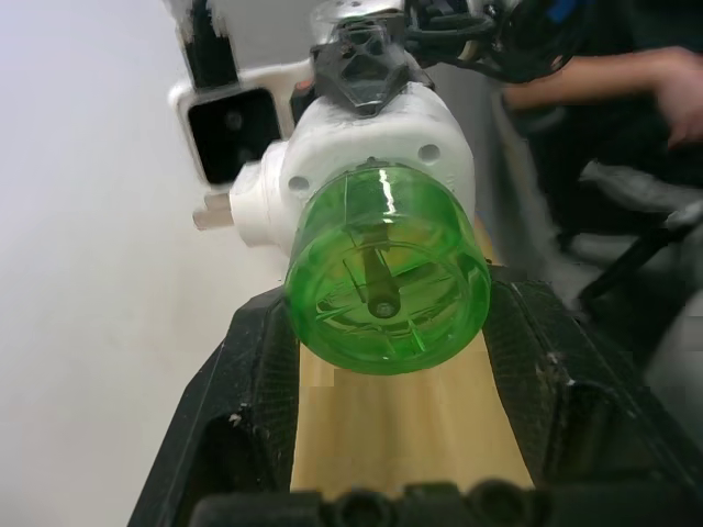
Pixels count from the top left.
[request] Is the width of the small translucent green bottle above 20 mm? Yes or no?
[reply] Yes.
